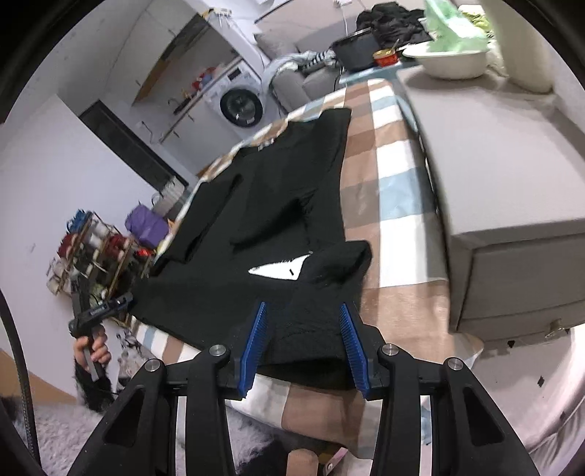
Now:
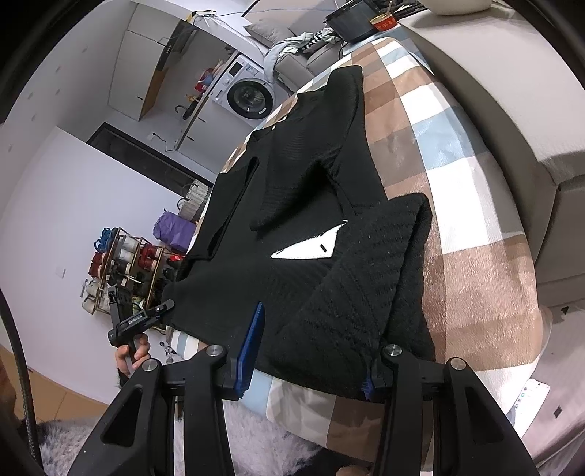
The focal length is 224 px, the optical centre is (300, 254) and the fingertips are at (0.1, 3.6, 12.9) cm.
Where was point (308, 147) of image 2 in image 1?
[289, 180]
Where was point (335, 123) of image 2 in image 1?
[317, 162]
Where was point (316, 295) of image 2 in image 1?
[288, 308]
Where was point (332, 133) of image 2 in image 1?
[312, 171]
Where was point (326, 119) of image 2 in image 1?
[310, 156]
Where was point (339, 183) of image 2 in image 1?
[310, 220]
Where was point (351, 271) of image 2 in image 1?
[313, 293]
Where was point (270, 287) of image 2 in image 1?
[244, 297]
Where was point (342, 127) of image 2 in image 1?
[322, 168]
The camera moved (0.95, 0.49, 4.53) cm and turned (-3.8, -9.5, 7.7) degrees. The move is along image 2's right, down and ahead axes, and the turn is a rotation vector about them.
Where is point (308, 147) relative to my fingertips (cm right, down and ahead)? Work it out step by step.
Match in image 1: (289, 180)
Lens distortion: too large to triangulate
Depth by eye ≈ 24.8 cm
Right of the camera ≈ 0.9 cm
Down from the camera ≈ -12.8 cm
From the fingertips = (right, down, depth) − fingertips = (0.9, -12.8, 24.8) − (0.1, 3.6, 12.9) = (0.8, -16.4, 11.9) cm
Between the fingers? no
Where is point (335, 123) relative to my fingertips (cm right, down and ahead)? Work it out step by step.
Match in image 1: (317, 162)
Lens distortion: too large to triangulate
Depth by eye ≈ 23.2 cm
Right of the camera ≈ 4.2 cm
Down from the camera ≈ -15.6 cm
From the fingertips = (right, down, depth) − fingertips = (4.2, -15.6, 23.2) − (0.1, 3.6, 12.9) = (4.1, -19.2, 10.3) cm
Between the fingers? no
